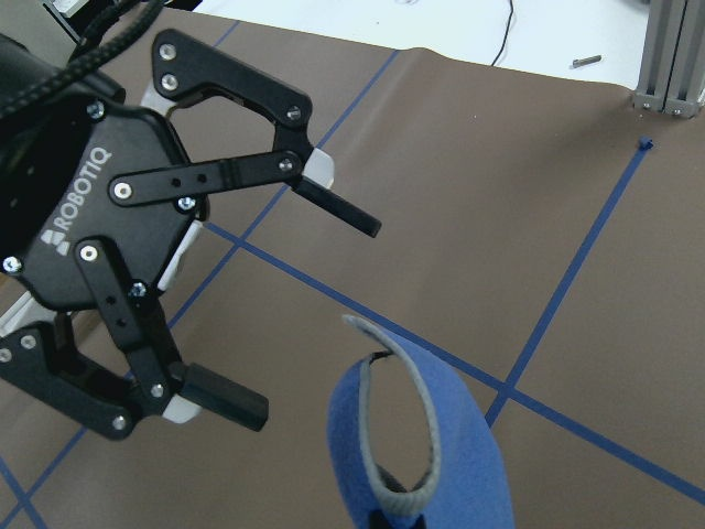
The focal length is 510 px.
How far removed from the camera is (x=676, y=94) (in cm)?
55.3

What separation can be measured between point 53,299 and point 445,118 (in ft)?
1.957

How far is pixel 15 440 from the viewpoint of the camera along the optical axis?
2.115 ft

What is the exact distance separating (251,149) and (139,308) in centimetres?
63.5

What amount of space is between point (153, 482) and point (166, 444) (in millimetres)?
40

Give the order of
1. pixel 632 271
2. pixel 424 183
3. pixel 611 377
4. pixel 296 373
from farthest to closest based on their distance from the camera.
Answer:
pixel 424 183
pixel 296 373
pixel 632 271
pixel 611 377

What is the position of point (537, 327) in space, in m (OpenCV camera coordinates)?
(0.182, 0.064, 0.506)

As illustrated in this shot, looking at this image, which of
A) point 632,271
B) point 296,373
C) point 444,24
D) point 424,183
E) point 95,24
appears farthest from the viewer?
point 444,24

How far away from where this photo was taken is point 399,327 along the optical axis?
21.82 inches

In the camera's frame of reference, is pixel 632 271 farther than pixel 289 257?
No

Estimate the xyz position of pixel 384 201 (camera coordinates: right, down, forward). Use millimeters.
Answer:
(40, -79, 655)

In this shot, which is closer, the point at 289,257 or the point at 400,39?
the point at 289,257

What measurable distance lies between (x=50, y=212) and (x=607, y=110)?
62.1cm

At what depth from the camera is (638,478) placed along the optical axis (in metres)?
0.413

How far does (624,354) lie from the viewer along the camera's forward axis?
0.466 meters

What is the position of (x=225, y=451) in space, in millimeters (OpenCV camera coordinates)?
(-137, 201, 544)

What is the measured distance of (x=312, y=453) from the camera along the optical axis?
51.2 cm

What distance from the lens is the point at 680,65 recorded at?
52.6cm

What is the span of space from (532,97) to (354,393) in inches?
23.24

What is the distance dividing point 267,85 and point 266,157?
28 mm

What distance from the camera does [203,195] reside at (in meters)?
0.193

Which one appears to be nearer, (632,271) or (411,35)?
(632,271)

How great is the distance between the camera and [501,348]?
1.661 ft
